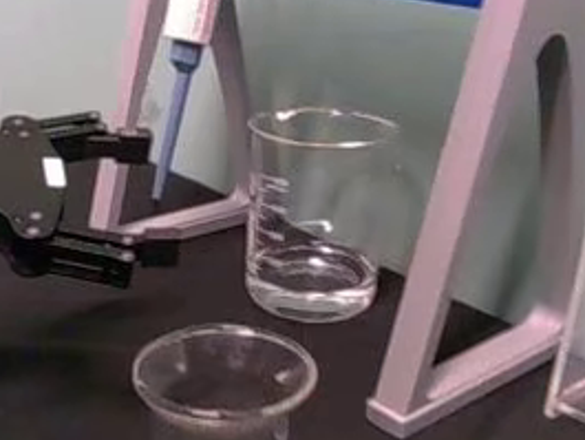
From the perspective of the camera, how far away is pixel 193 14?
0.531 m

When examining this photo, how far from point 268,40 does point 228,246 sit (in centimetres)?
16.5

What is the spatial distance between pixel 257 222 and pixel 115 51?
390 millimetres

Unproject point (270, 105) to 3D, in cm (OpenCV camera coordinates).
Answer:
(-1.9, -9.0, 71.0)

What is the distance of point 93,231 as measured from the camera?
385 millimetres

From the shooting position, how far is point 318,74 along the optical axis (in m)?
0.664

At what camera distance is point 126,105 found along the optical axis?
59.8 centimetres

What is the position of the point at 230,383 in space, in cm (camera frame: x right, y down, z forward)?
(-1.6, 4.3, 22.3)

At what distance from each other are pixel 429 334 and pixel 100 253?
6.48 inches

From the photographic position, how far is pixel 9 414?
0.429 metres

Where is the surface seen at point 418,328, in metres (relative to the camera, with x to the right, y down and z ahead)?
(0.061, 0.054, 0.431)

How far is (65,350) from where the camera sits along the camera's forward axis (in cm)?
49.4

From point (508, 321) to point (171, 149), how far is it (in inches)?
9.65

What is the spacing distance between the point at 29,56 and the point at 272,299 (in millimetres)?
594

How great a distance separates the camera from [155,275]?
23.64 inches

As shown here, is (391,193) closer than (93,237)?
No

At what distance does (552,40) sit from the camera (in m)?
0.436

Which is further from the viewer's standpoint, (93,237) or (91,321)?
(91,321)

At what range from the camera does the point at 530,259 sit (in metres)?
0.555

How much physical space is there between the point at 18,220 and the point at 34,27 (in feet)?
2.213
